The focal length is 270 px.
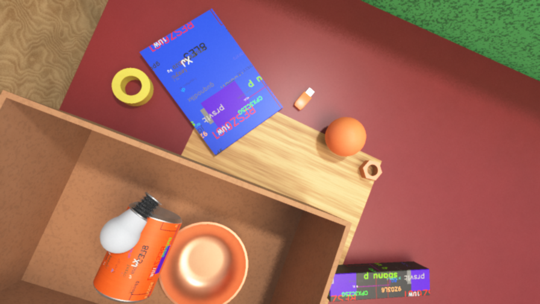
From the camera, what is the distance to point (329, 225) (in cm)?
33.9

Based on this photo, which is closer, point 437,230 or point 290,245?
point 290,245

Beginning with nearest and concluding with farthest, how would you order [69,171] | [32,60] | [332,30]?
[69,171] → [332,30] → [32,60]

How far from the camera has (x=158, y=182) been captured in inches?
16.94

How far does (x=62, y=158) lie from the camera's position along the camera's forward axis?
0.377 metres

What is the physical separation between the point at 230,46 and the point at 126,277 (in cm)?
37.3

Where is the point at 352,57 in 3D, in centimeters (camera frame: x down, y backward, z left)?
(-17.8, -49.9, -15.6)

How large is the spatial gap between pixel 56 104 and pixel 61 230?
1.466 feet

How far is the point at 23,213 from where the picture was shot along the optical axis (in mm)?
342

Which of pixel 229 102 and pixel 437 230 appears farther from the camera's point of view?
pixel 437 230

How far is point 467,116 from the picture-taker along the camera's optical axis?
1.728 ft

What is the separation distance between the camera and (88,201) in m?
0.413

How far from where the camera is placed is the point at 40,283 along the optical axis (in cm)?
39.6

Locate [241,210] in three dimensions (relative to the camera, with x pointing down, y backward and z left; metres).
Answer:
(0.099, -0.446, 0.048)

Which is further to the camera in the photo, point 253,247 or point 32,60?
point 32,60

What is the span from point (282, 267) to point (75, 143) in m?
0.376

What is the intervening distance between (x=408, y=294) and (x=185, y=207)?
39.5 centimetres

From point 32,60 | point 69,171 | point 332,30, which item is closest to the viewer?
point 69,171

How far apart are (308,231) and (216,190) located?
0.163 meters

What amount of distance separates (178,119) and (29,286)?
1.062 ft

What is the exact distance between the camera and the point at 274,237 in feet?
1.481

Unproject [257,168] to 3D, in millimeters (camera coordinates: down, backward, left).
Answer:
(29, -458, 22)

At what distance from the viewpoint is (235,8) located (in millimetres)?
472
